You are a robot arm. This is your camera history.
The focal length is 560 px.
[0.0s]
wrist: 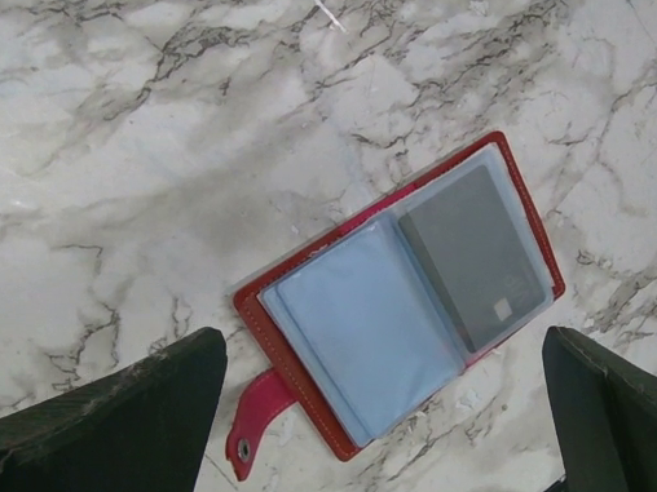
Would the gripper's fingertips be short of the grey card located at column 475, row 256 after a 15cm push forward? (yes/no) no
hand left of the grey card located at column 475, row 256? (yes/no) yes
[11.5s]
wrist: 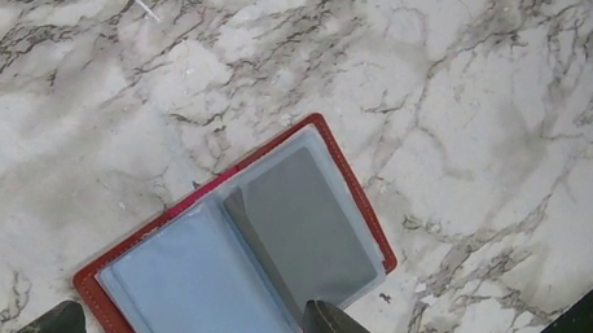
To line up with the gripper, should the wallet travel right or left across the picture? left
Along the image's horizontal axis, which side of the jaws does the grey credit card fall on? right
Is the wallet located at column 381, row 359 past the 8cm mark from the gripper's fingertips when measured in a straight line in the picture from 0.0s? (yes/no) yes
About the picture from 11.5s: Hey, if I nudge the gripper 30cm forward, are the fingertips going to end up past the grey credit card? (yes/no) yes
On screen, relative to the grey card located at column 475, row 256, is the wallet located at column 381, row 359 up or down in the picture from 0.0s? down
